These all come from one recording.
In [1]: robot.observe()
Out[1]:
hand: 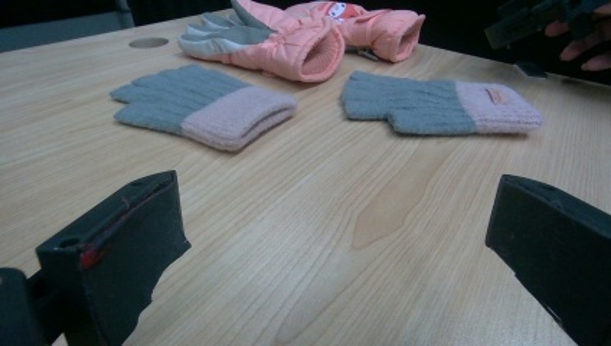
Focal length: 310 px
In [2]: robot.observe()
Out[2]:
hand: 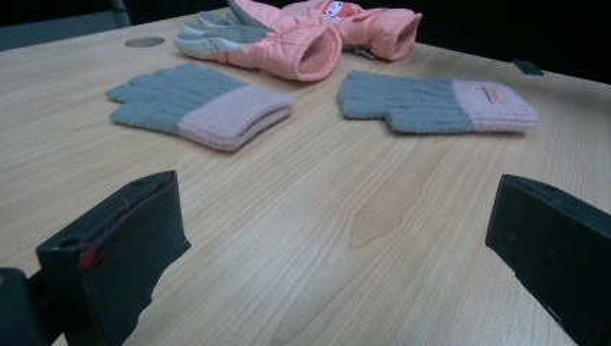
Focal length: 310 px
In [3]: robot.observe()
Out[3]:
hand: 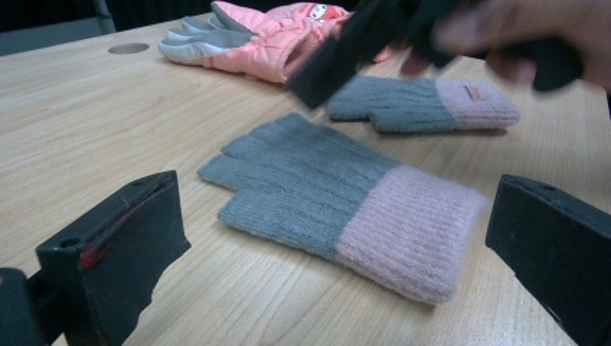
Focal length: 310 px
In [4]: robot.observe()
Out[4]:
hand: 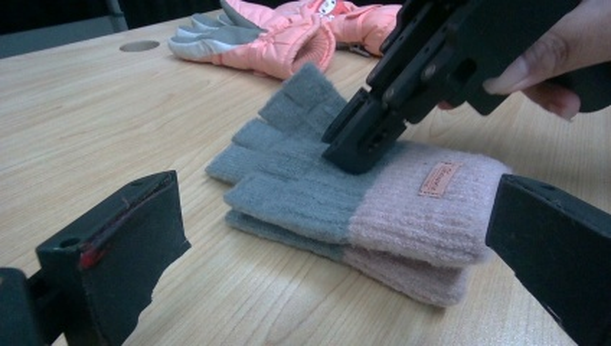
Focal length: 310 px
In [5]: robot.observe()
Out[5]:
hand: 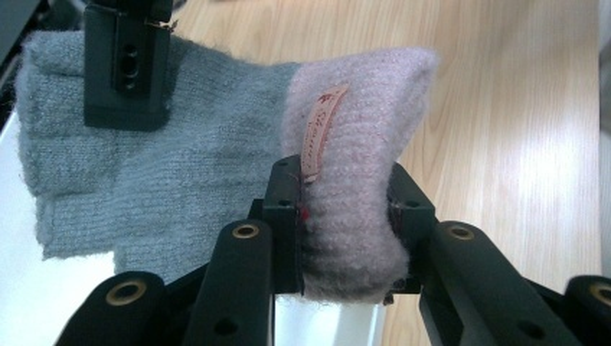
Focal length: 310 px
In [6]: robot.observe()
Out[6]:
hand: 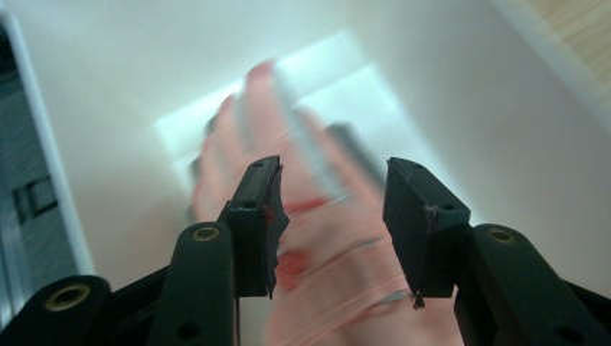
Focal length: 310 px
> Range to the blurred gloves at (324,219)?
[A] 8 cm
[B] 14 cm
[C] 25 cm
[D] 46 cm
B
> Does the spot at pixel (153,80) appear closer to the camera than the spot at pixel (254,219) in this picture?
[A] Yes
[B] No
B
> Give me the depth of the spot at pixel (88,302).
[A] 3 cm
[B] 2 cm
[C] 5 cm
C
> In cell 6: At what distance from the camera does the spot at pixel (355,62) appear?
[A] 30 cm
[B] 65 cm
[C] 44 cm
A
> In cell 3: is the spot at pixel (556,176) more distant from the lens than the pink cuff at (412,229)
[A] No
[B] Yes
B
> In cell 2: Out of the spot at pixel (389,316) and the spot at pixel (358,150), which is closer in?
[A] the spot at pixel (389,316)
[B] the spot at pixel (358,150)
A
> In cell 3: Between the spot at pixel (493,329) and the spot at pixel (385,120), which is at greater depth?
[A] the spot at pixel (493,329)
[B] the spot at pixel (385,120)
B
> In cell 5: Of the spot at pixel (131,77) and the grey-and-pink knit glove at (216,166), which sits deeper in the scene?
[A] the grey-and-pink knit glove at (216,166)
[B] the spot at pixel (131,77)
A
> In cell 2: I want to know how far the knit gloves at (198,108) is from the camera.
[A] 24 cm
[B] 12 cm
A
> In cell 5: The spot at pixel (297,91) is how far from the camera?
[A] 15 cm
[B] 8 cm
A
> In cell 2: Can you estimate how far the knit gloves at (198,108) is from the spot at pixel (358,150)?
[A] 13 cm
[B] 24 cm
A
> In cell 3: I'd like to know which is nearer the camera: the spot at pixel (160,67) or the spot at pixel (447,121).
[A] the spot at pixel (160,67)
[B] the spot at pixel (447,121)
B
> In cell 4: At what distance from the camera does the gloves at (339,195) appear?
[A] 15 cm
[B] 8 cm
A
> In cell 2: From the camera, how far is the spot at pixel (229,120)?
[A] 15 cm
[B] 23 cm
B
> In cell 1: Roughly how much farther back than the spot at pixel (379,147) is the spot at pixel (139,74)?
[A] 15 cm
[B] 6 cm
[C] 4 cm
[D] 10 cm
D
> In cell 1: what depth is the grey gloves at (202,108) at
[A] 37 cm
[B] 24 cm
B
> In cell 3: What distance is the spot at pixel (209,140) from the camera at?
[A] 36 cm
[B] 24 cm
B
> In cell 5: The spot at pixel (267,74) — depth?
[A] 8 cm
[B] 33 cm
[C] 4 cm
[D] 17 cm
D
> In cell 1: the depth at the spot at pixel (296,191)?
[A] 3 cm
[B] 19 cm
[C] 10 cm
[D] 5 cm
B
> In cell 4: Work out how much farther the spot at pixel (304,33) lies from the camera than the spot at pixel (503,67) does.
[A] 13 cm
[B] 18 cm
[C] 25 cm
B
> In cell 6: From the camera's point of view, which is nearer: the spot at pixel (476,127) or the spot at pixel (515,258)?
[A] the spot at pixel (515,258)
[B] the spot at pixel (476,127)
A
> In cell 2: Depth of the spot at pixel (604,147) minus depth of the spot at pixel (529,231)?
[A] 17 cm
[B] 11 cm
A
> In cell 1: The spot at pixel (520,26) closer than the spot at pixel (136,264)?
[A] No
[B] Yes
A
